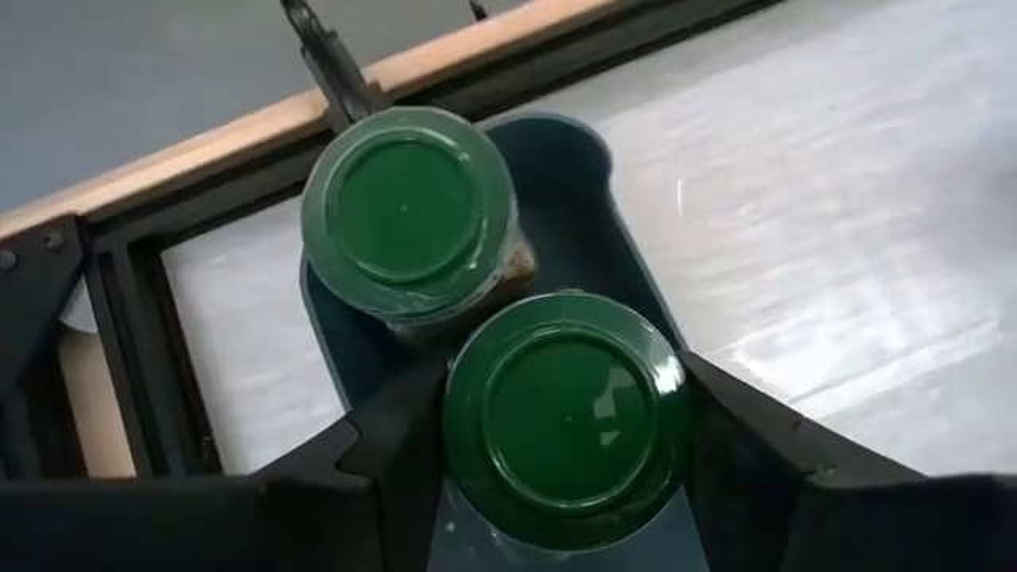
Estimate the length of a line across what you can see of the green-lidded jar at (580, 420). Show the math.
Actual size ≈ 4.3 cm
Edges: (442, 420), (688, 420)
Apparent size = 688 − 442 = 246 px
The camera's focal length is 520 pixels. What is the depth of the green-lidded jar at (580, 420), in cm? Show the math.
Distance from the camera = focal length × actual size ÷ apparent size = 520 × 4.3 ÷ 246 = 9.1 cm
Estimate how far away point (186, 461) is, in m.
0.197
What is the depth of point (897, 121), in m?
0.213
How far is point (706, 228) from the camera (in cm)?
21.2
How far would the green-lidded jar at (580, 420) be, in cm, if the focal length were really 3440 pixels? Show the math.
Distance from the camera = focal length × actual size ÷ apparent size = 3440 × 4.3 ÷ 246 = 60.1 cm
